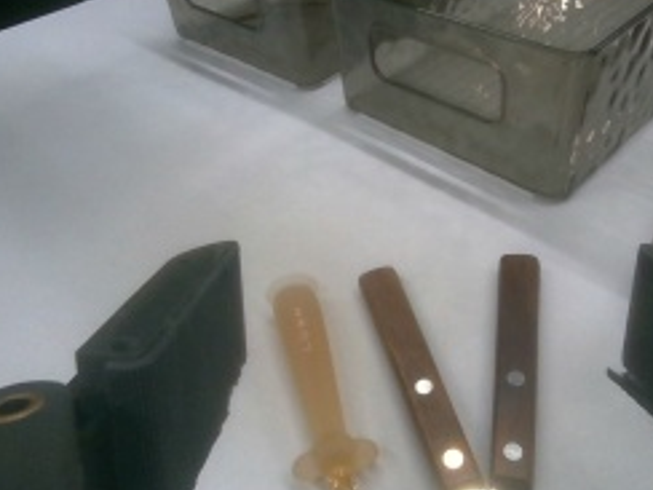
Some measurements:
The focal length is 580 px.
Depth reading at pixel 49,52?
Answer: 46.4 centimetres.
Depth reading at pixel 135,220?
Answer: 30.3 centimetres.
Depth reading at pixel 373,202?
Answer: 28.7 centimetres.
